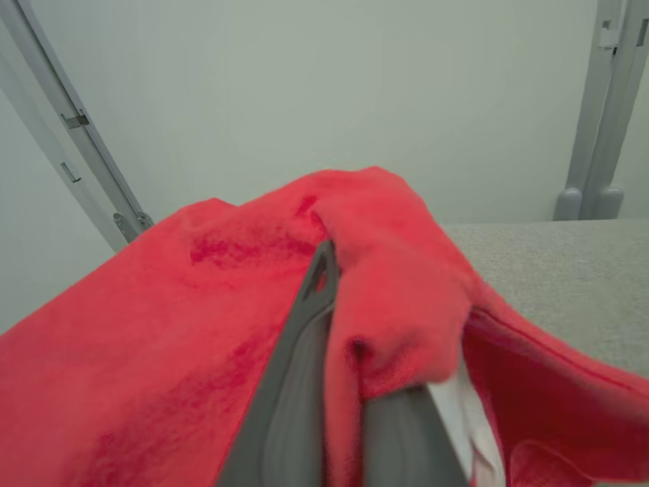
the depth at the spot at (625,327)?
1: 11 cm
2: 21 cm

2

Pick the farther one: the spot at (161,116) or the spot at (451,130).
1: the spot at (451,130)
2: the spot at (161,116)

2

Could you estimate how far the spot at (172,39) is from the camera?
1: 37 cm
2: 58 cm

2

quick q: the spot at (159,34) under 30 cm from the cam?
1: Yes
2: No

2

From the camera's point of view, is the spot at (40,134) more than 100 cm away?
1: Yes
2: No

2

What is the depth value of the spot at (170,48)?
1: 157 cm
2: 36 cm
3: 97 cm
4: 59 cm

4

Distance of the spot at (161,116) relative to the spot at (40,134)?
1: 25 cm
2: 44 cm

1

